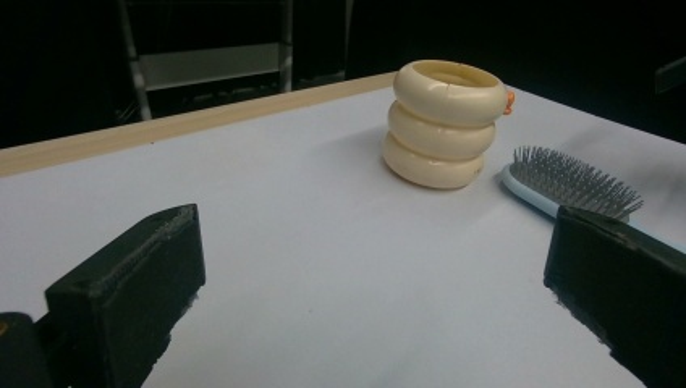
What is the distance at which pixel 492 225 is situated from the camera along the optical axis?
1.003 ft

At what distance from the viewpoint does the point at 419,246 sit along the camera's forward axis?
273 mm

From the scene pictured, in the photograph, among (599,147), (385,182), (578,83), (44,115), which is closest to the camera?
(385,182)

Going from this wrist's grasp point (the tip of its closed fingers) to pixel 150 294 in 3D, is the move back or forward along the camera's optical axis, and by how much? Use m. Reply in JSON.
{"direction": "back", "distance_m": 0.048}

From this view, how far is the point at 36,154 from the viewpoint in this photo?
334 millimetres

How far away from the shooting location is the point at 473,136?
0.997 ft

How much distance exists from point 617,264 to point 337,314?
16.9cm

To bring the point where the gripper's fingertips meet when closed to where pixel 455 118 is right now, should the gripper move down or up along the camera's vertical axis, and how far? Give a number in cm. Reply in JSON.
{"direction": "up", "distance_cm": 7.0}

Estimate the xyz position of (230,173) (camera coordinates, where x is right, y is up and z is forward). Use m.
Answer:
(-0.104, 0.019, 0.324)

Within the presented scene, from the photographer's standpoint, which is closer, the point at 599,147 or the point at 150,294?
the point at 150,294

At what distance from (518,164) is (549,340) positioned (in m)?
0.185

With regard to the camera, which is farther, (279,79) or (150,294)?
(279,79)

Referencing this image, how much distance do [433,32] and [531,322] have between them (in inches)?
51.50

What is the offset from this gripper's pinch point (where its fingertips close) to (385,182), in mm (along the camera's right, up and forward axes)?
(32, 20, 230)

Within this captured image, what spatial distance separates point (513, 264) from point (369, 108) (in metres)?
0.298

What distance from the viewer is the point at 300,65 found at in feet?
7.576

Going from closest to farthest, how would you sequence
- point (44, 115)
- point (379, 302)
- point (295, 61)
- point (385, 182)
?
point (379, 302)
point (385, 182)
point (44, 115)
point (295, 61)

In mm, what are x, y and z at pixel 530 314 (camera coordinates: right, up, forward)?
(124, -80, 232)

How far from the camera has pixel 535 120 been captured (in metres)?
0.530

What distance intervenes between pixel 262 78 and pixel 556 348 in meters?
2.149

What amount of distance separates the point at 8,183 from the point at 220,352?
0.241 m

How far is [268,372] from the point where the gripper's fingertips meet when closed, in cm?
11.9

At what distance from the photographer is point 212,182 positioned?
31.2 centimetres

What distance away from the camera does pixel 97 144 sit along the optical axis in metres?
0.361

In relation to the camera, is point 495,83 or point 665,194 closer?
point 495,83

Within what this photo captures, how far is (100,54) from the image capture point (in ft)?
3.789

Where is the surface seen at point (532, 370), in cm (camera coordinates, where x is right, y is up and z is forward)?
(10.9, -10.1, 19.9)
